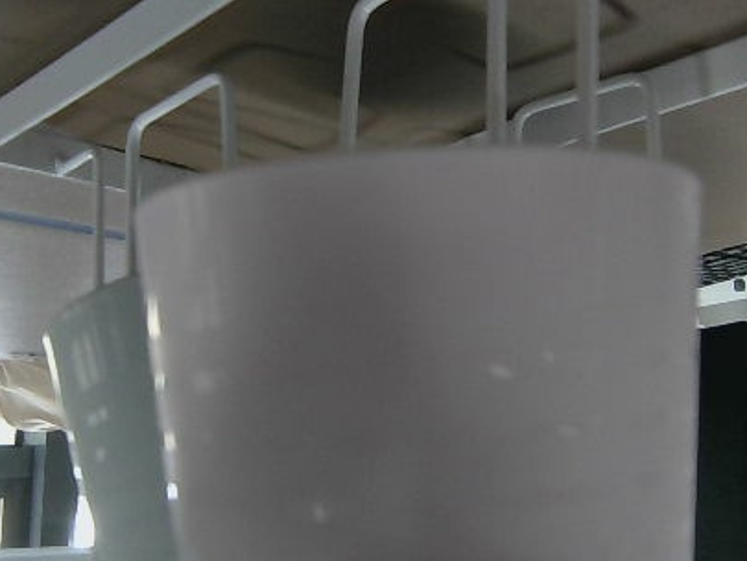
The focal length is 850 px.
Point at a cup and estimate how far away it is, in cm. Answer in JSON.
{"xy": [423, 357], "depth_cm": 9.5}
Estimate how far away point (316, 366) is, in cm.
9.7
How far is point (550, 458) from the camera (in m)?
0.097
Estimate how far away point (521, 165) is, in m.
0.095
